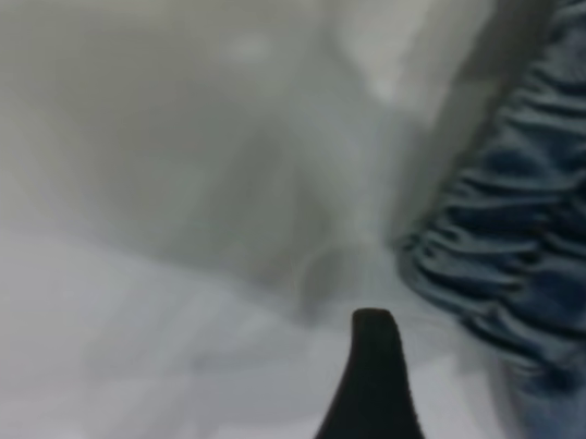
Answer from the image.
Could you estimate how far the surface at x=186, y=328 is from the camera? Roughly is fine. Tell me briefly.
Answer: The surface at x=186, y=328 is at a depth of 12 centimetres.
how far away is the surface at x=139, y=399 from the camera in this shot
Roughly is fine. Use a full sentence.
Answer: The camera sees the surface at x=139, y=399 at a depth of 12 centimetres.
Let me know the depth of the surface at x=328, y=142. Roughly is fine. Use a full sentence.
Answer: Looking through the camera, the surface at x=328, y=142 is about 11 centimetres away.
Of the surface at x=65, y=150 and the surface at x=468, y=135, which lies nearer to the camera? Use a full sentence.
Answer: Of the surface at x=65, y=150 and the surface at x=468, y=135, the shallower in depth is the surface at x=65, y=150.
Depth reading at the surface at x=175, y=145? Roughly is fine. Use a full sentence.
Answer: Measured from the camera, the surface at x=175, y=145 is 10 centimetres away.
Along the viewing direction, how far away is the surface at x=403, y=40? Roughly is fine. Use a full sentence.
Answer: From the look of it, the surface at x=403, y=40 is 11 centimetres from the camera.
